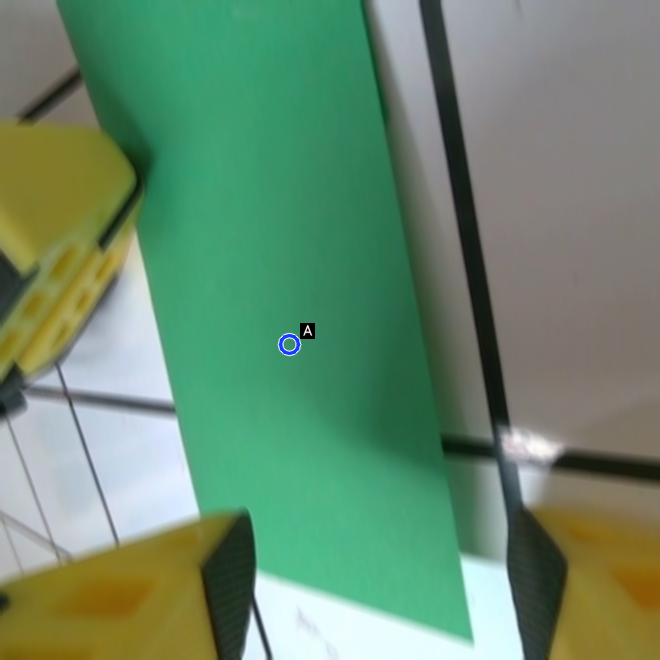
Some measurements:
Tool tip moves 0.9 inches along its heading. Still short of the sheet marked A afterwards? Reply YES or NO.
YES.

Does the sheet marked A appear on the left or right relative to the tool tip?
Left.

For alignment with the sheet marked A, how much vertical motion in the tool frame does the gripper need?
0.6 inches up.

